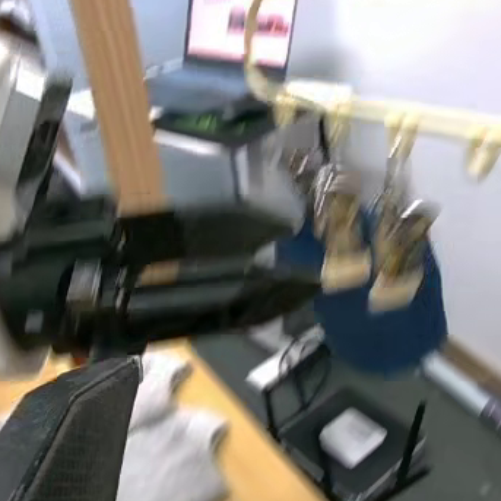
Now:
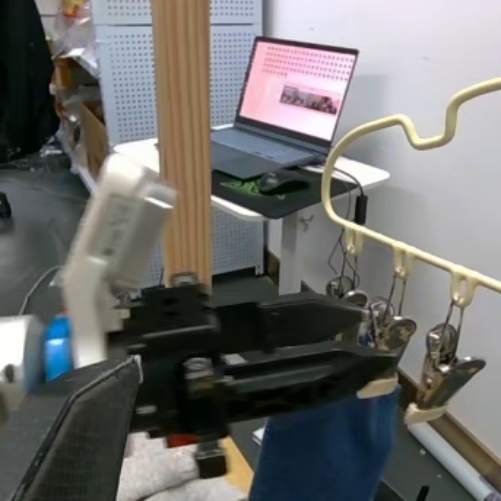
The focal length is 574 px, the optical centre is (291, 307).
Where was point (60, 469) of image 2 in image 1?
on the gripper
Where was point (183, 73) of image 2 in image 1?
out of view
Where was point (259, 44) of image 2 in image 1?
out of view
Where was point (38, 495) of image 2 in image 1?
on the gripper
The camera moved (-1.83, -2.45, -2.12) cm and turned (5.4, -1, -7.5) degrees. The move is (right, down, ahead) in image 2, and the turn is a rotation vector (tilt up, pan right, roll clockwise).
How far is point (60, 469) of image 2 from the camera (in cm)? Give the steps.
In image 1: it moves with the camera, so can't triangulate
Estimated depth ≈ 7.1 cm
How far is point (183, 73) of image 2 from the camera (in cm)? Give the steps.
In image 1: out of view, so can't triangulate
Estimated depth ≈ 46.8 cm
